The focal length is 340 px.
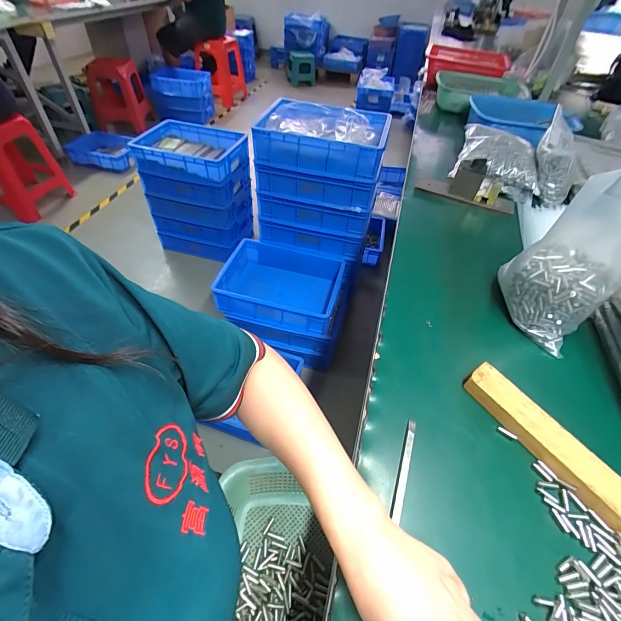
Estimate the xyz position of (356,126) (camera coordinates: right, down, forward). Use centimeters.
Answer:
(14.4, -58.0, 107.3)

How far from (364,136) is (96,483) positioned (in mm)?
1138

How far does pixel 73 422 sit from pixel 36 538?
0.192ft

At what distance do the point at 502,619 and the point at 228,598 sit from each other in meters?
0.239

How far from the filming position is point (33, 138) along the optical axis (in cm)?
171.4

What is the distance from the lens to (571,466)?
0.355m

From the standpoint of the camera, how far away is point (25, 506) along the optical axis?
0.128 metres

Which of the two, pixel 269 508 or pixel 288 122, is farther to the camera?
pixel 288 122

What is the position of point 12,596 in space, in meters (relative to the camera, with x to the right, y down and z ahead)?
(-0.109, 0.104, 0.124)

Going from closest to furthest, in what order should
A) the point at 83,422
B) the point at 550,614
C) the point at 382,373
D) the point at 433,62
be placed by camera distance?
the point at 83,422 < the point at 550,614 < the point at 382,373 < the point at 433,62

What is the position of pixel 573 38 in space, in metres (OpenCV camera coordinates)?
(0.841, -0.869, 1.092)

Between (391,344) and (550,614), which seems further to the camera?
(391,344)

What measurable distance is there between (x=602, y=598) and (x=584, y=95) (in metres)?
1.639

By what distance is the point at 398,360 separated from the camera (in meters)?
0.454

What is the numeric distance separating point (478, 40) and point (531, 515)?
2.399m

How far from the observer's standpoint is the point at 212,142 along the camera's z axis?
5.015ft

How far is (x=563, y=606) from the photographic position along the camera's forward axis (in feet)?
0.954

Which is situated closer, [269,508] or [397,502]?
[397,502]

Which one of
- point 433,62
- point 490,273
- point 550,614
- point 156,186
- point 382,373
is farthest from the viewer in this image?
point 156,186

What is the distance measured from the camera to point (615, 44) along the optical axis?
1303 mm

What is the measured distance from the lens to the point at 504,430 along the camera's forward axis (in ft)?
1.298

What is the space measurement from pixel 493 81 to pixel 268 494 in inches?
52.53

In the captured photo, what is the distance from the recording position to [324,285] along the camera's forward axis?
4.356 feet
